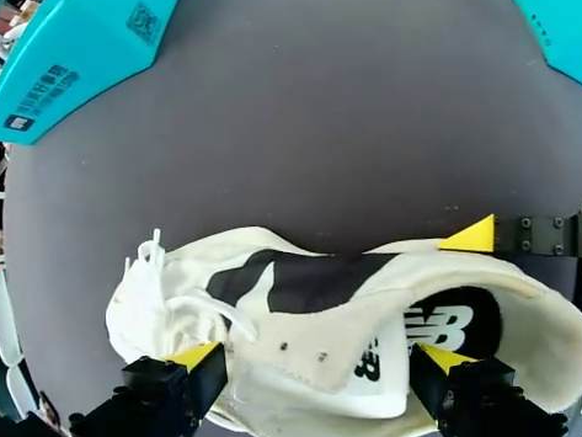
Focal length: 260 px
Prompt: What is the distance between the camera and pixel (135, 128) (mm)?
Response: Somewhere near 212 mm.

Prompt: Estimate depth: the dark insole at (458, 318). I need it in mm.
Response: Looks like 118 mm.

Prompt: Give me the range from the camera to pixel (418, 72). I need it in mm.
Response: Somewhere near 162 mm.

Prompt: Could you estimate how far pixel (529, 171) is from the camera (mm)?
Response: It's about 140 mm away.

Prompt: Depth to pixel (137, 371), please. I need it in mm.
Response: 62 mm.

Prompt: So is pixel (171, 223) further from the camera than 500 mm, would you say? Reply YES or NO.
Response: NO

